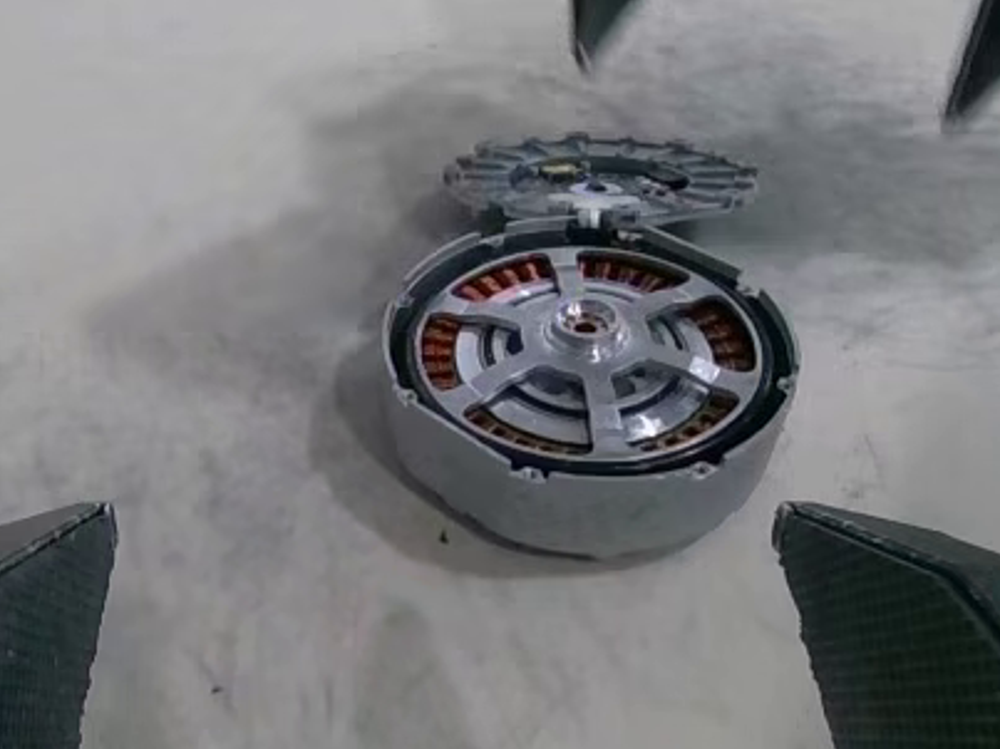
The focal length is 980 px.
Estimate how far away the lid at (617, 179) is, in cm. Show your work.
True size ≈ 9.1 cm
Edges: (445, 172), (755, 186)
Size in the image = sqrt((755 - 445)^2 + (186 - 172)^2) = 310 px
Depth = focal length * true size / size in the image = 980 * 9.1 / 310 = 28.8 cm
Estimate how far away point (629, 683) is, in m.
0.186
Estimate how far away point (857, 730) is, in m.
0.089
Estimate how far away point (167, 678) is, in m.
0.193
